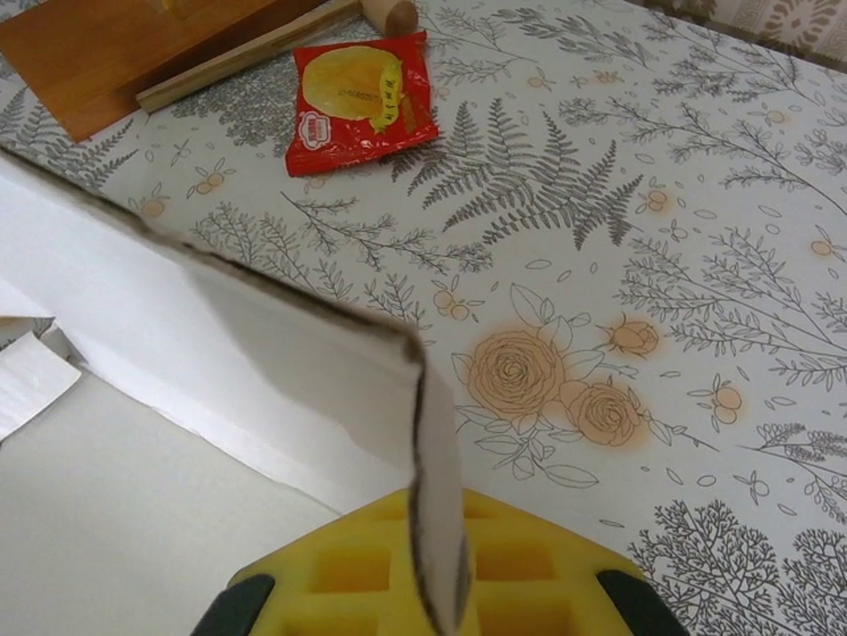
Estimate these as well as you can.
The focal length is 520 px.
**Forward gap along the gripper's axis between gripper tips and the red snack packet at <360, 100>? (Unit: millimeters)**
248 mm

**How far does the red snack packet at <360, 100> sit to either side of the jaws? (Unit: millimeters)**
37 mm left

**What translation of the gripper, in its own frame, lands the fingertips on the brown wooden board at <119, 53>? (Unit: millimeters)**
191 mm left / 86 mm up / 291 mm forward

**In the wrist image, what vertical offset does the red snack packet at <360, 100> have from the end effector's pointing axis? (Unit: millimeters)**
60 mm up

